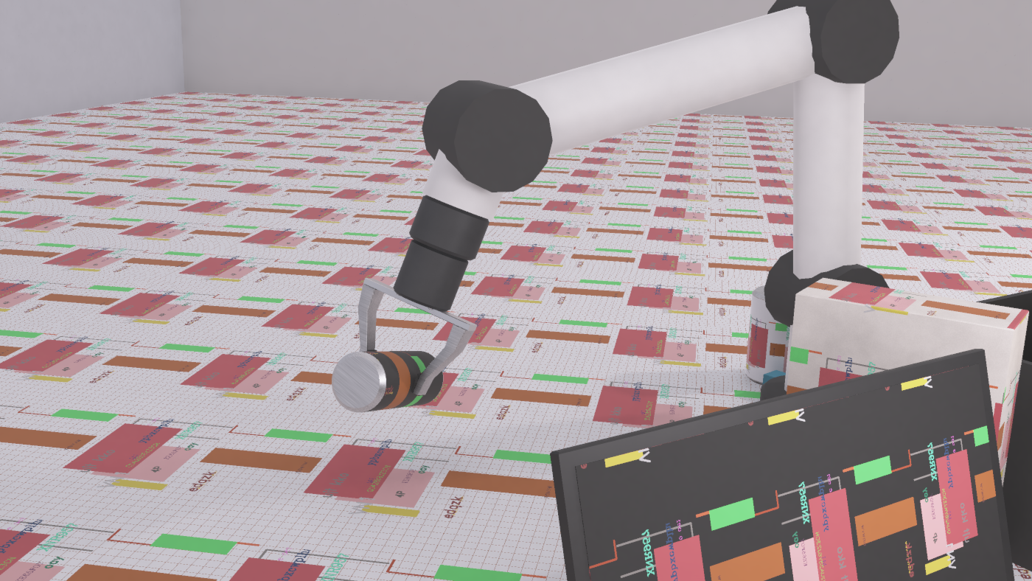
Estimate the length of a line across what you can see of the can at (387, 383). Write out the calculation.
Physical size ≈ 5.1 cm
Edges: (386, 350), (388, 409)
Size in the image = √((388 − 386)² + (409 − 350)²) = 59 px
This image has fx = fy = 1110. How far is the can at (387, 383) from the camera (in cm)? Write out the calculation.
Depth = focal length × physical size ÷ size in the image = 1110 × 5.1 ÷ 59 = 95.9 cm
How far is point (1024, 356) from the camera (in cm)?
112.6
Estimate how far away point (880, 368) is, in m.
0.853
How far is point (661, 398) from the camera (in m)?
1.273
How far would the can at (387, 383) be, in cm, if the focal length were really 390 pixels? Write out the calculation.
Depth = focal length × physical size ÷ size in the image = 390 × 5.1 ÷ 59 = 33.7 cm
